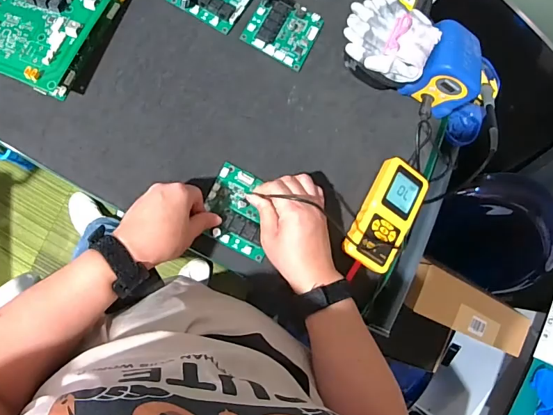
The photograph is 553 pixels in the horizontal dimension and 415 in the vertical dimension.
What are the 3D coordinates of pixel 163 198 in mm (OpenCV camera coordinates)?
(-110, -9, 408)

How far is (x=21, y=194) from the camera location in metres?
1.176

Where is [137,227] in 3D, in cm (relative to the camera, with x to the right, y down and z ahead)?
(-12.8, 1.9, 38.0)

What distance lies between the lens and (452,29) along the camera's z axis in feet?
1.711

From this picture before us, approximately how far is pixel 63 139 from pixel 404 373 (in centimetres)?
96.2

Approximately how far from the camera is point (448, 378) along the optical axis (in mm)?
1172

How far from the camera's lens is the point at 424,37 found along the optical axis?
1.658ft

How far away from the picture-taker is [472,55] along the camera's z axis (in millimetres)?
508

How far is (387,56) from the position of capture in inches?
20.26

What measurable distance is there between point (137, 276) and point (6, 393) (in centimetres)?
15.6

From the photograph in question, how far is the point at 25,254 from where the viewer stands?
1.176m

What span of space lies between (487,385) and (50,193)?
1417 mm

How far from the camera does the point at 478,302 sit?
2.347 ft

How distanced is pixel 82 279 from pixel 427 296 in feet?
1.787

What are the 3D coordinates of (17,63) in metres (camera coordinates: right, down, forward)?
(-0.296, -0.170, 0.410)

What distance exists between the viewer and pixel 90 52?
18.47 inches

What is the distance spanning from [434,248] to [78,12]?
965 millimetres
